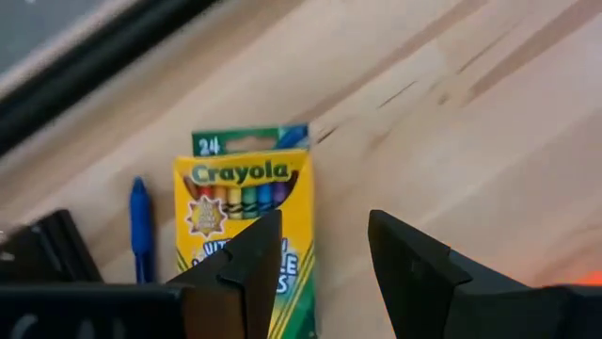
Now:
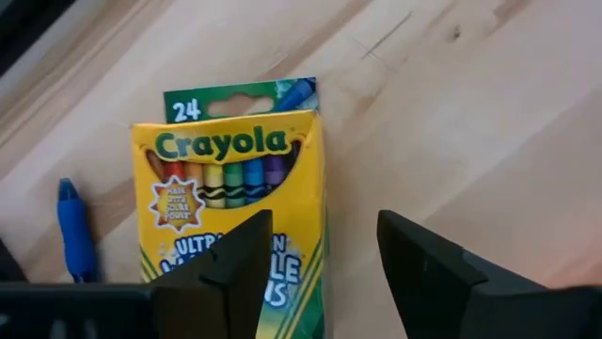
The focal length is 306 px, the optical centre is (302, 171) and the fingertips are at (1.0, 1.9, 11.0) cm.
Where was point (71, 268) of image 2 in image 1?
[135, 249]
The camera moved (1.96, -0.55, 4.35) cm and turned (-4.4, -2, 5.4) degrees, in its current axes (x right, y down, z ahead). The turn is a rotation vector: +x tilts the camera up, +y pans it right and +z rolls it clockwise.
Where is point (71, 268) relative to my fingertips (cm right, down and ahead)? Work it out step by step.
In image 1: (135, 249)
Lens distortion: small
With the camera's turn undone = (135, 249) rotated by (4.4, 2, -5.4) degrees = (158, 238)
Parallax in x = 158 - 71 = 87 px
Pixels from centre = 158 - 302 = -144 px
Depth = (focal length × move right - pixels from centre × move ahead) / parallax = (306 × 1.96 - (-144) × 4.35) / 87 = (599.76 - (-626.4)) / 87 = 1226.16 / 87 = 14.1 cm
Right of the camera ≈ -10.8 cm
Down from the camera ≈ 4.5 cm
Offset = (right, down, depth) - fingertips = (-10.8, 4.5, 14.1) - (1.0, 1.9, 11.0) = (-11.8, 2.6, 3.1) cm
Between the fingers? no
